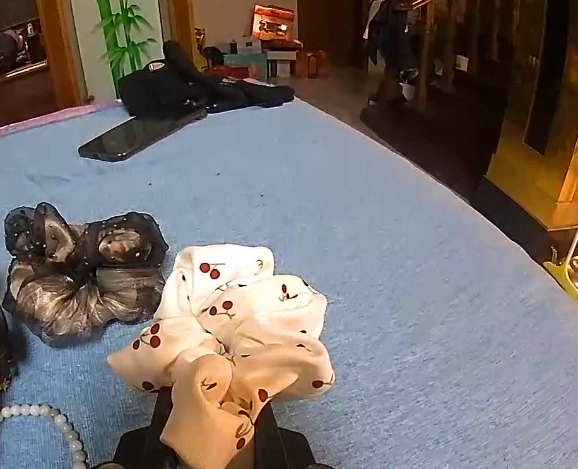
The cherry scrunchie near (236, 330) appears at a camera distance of 11.8 centimetres.
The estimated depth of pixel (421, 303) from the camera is 22.5 centimetres.
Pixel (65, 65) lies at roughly 63.0 centimetres from the camera.
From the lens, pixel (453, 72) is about 264.6 centimetres away.
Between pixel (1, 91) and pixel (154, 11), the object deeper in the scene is pixel (154, 11).
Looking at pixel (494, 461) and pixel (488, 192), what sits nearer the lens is pixel (494, 461).
